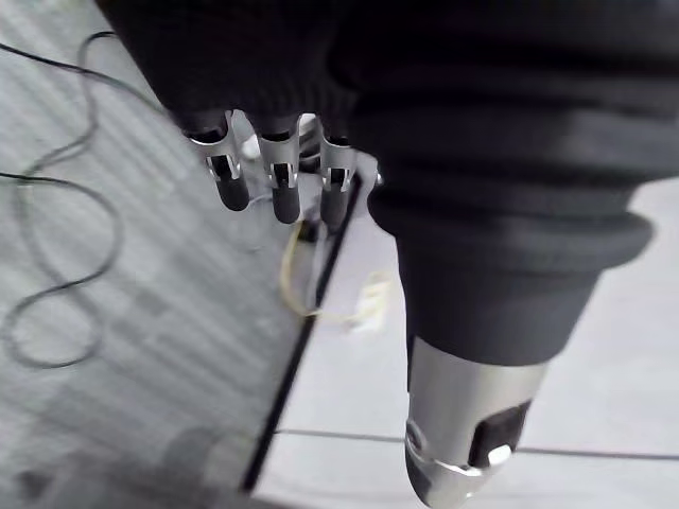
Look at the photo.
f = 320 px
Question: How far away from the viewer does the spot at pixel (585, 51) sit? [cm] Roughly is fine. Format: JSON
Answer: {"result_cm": 4}

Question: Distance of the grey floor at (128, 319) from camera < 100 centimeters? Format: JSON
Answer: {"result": true}

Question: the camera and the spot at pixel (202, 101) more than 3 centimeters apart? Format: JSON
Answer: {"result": true}

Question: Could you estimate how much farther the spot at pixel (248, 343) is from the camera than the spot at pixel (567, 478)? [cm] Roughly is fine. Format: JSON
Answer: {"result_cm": 54}

